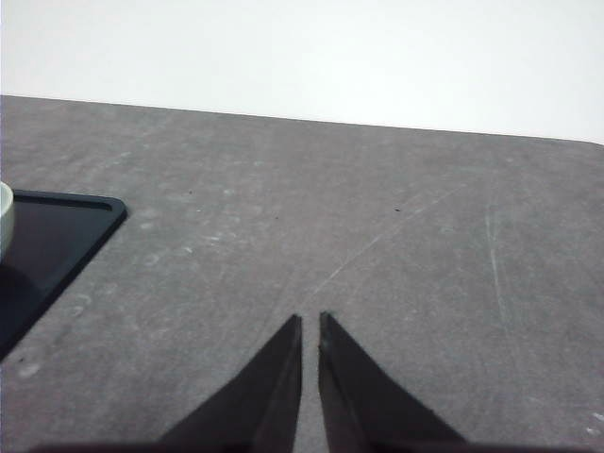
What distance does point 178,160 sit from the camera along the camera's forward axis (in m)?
0.540

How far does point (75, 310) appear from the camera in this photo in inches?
11.94

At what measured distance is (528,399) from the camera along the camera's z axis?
10.30 inches

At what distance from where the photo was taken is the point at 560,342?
1.003ft

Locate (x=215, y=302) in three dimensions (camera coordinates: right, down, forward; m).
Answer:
(-0.071, 0.058, 0.320)

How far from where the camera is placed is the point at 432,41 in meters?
0.635

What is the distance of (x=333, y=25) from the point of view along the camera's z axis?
63.3 cm

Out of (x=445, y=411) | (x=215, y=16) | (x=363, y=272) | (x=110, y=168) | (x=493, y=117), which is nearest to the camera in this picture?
(x=445, y=411)

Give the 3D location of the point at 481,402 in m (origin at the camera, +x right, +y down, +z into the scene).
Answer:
(0.103, 0.107, 0.258)

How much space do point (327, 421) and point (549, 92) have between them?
712 millimetres

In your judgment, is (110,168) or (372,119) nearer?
(110,168)

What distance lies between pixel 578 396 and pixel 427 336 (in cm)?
9.6

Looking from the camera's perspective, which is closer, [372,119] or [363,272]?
[363,272]

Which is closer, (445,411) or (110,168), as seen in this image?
(445,411)

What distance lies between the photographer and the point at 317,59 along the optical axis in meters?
0.660

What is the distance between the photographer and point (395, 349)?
0.290 metres

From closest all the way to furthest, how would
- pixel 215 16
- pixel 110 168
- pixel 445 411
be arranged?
pixel 445 411
pixel 110 168
pixel 215 16

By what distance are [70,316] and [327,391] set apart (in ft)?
0.856

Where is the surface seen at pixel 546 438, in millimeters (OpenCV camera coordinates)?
(133, 120, 240)

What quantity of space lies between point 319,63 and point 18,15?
1.546 ft

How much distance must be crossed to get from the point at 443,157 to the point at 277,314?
1.310 ft

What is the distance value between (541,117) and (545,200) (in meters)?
0.243

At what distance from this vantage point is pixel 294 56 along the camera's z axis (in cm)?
66.0
